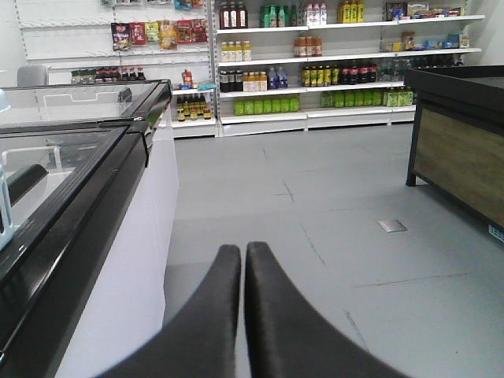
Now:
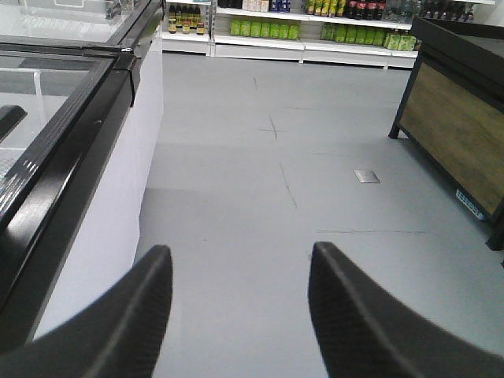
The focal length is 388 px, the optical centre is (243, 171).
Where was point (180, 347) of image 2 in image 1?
out of view
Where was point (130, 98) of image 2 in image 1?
[144, 156]
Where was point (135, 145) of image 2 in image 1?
[154, 210]
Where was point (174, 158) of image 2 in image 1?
[194, 233]
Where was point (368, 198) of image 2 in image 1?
[398, 247]
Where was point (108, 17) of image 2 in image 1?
[120, 102]
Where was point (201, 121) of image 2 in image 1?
[217, 195]
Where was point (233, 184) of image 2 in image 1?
hidden
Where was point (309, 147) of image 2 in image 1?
[328, 205]
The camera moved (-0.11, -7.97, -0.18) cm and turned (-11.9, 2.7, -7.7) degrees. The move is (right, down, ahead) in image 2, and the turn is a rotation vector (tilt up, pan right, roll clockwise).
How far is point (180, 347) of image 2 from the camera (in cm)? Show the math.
Same point in image 1: out of view, so can't triangulate
Estimated depth ≈ 119.8 cm
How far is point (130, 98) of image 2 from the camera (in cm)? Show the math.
Same point in image 1: (144, 156)
Lens distortion: small
Without the rotation = (144, 156) rotated by (11.9, -2.7, 7.7) degrees = (129, 58)
Parallax in y = 58 − 98 = -40 px
Pixels from centre = 58 − 171 = -113 px
Depth = (focal length × move down − pixels from centre × move ahead) / parallax = (388 × (-7.97) − (-113) × (-0.18)) / (-40) = (-3092.36 − 20.34) / (-40) = -3112.7 / (-40) = 77.8 cm
